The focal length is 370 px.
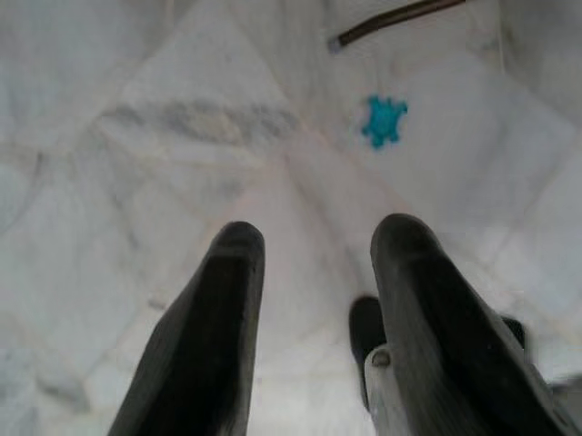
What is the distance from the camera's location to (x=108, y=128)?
71.7 cm

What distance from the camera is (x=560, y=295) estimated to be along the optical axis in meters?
0.62

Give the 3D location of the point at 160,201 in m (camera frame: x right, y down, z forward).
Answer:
(-0.251, -0.036, 0.686)

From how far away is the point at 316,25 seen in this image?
691 mm

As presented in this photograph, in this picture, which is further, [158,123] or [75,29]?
[75,29]

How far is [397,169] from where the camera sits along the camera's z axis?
65.2 centimetres

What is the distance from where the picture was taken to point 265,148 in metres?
0.68

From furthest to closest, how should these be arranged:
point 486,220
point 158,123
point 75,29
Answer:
1. point 75,29
2. point 158,123
3. point 486,220

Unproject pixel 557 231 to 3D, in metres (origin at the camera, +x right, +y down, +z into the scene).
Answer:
(0.448, 0.018, 0.628)

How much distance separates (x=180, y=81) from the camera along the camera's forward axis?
710 mm

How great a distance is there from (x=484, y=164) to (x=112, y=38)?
2.579ft

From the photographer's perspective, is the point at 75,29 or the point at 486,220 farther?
the point at 75,29

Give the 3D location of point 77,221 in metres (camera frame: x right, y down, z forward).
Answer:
(-0.415, 0.001, 0.699)

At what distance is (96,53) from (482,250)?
0.86 m

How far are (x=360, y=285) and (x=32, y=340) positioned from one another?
618 mm

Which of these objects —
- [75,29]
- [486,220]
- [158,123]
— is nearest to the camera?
[486,220]

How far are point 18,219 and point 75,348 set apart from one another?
274 mm

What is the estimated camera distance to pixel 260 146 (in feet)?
2.23

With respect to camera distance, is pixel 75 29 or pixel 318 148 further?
pixel 75 29

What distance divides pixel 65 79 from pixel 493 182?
2.855 ft

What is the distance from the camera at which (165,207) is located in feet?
2.25

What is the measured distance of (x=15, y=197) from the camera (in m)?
0.72

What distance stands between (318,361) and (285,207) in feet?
0.90
